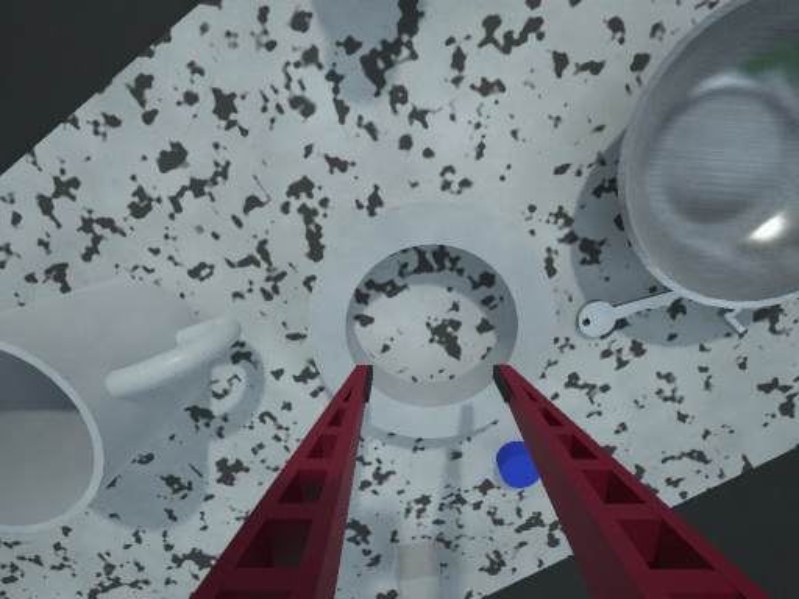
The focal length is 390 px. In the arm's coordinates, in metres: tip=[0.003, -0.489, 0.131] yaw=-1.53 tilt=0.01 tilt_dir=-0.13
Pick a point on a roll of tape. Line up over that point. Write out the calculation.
Roll of tape: at (465, 390)
Going straight down, the gripper lands at: (423, 316)
Error right in the image ~ 0.021 m
Error up in the image ~ -0.033 m
Image right, in the arm's axes = (cos(yaw), sin(yaw)) = (cos(-1.53), sin(-1.53)) = (0.041, -0.999)
Image up, in the arm's axes = (-sin(yaw), cos(yaw)) = (0.999, 0.041)
Move = error right * image right + error up * image up = 0.021 * (0.041, -0.999) + (-0.033) * (0.999, 0.041) = (-0.032, -0.022) m
New position = tip + move = (0.003, -0.489) + (-0.032, -0.022) = (-0.029, -0.511) m
Distance to move = sqrt((-0.032)**2 + (-0.022)**2) = 0.039 m
Lined up to begin with (within 0.02 m)? 0.039 >= 0.02, so no
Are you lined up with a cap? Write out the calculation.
Cap: at (517, 465)
Going straight down, the gripper lands at: (423, 316)
Error right in the image ~ 0.050 m
Error up in the image ~ -0.079 m
Image right, in the arm's axes = (cos(yaw), sin(yaw)) = (cos(-1.53), sin(-1.53)) = (0.041, -0.999)
Image up, in the arm's axes = (-sin(yaw), cos(yaw)) = (0.999, 0.041)
Move = error right * image right + error up * image up = 0.050 * (0.041, -0.999) + (-0.079) * (0.999, 0.041) = (-0.077, -0.053) m
New position = tip + move = (0.003, -0.489) + (-0.077, -0.053) = (-0.074, -0.542) m
Distance to move = sqrt((-0.077)**2 + (-0.053)**2) = 0.093 m
Lined up (within 0.02 m)? 0.093 >= 0.02, so no
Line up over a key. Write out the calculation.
Key: at (609, 314)
Going straight down, the gripper lands at: (423, 316)
Error right in the image ~ 0.091 m
Error up in the image ~ 0.001 m
Image right, in the arm's axes = (cos(yaw), sin(yaw)) = (cos(-1.53), sin(-1.53)) = (0.041, -0.999)
Image up, in the arm's axes = (-sin(yaw), cos(yaw)) = (0.999, 0.041)
Move = error right * image right + error up * image up = 0.091 * (0.041, -0.999) + 0.001 * (0.999, 0.041) = (0.005, -0.091) m
New position = tip + move = (0.003, -0.489) + (0.005, -0.091) = (0.008, -0.580) m
Distance to move = sqrt(0.005**2 + (-0.091)**2) = 0.091 m
Lined up to begin with (within 0.02 m)? 0.091 >= 0.02, so no
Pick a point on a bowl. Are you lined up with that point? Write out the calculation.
Bowl: at (720, 159)
Going straight down, the gripper lands at: (423, 316)
Error right in the image ~ 0.129 m
Error up in the image ~ 0.073 m
Image right, in the arm's axes = (cos(yaw), sin(yaw)) = (cos(-1.53), sin(-1.53)) = (0.041, -0.999)
Image up, in the arm's axes = (-sin(yaw), cos(yaw)) = (0.999, 0.041)
Move = error right * image right + error up * image up = 0.129 * (0.041, -0.999) + 0.073 * (0.999, 0.041) = (0.078, -0.126) m
New position = tip + move = (0.003, -0.489) + (0.078, -0.126) = (0.081, -0.615) m
Distance to move = sqrt(0.078**2 + (-0.126)**2) = 0.148 m
Lined up (within 0.02 m)? 0.148 >= 0.02, so no
